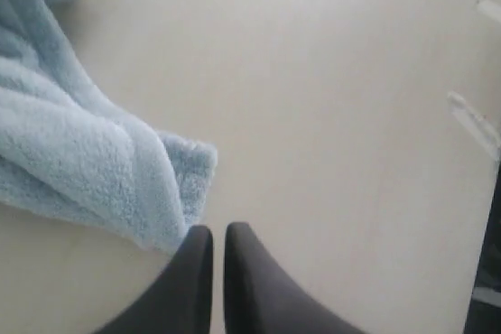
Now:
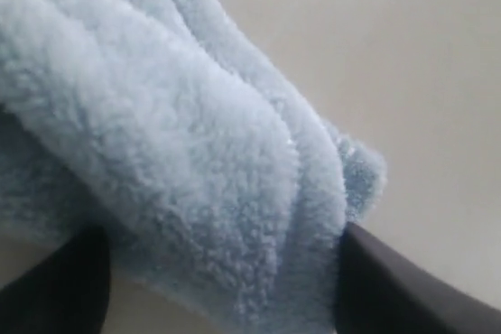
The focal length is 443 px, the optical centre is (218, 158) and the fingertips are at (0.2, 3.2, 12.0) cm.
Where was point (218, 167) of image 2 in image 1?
[81, 148]
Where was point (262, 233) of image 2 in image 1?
[115, 173]
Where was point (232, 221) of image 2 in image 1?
[95, 170]
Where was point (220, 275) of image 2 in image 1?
[99, 196]
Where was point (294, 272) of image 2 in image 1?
[145, 191]
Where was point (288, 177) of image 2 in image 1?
[124, 147]
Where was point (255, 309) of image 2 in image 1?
[129, 212]
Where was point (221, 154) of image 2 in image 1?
[81, 143]
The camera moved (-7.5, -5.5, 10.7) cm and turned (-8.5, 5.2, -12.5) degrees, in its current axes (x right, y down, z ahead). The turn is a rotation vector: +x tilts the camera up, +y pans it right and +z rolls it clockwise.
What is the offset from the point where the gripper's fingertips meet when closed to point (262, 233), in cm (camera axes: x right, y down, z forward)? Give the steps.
Same point in image 1: (115, 173)
Lens distortion: small
Corrected for the turn = (115, 173) rotated by (8.5, -5.2, 12.5) degrees = (77, 79)
Disparity in x = 77 - 262 = -185 px
Pixels from centre = 77 - 218 = -141 px
Depth = (focal length · move right - pixels from centre · move ahead) / disparity = (443 · (-7.5) - (-141) · 10.7) / (-185) = (-3322.5 - (-1508.7)) / (-185) = -1813.8 / (-185) = 9.8 cm
Right of the camera = (x - centre x) · depth / focal length = (262 - 218) · 9.8 / 443 = 1.0 cm
Down from the camera = (y - centre y) · depth / focal length = (233 - 158) · 9.8 / 443 = 1.7 cm
Offset = (right, down, depth) - fingertips = (1.0, 1.7, 9.8) - (0.2, 3.2, 12.0) = (0.8, -1.5, -2.2) cm
If I closed now, would that point be between the fingertips? no
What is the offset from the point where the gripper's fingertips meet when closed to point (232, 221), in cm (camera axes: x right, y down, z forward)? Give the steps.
Same point in image 1: (95, 170)
Lens distortion: small
Corrected for the turn = (95, 170) rotated by (8.5, -5.2, 12.5) degrees = (57, 71)
Disparity in x = 57 - 232 = -175 px
Pixels from centre = 57 - 218 = -161 px
Depth = (focal length · move right - pixels from centre · move ahead) / disparity = (443 · (-7.5) - (-161) · 10.7) / (-175) = (-3322.5 - (-1722.7)) / (-175) = -1599.8 / (-175) = 9.1 cm
Right of the camera = (x - centre x) · depth / focal length = (232 - 218) · 9.1 / 443 = 0.3 cm
Down from the camera = (y - centre y) · depth / focal length = (221 - 158) · 9.1 / 443 = 1.3 cm
Offset = (right, down, depth) - fingertips = (0.3, 1.3, 9.1) - (0.2, 3.2, 12.0) = (0.1, -1.9, -2.9) cm
If I closed now, would that point be between the fingertips? no
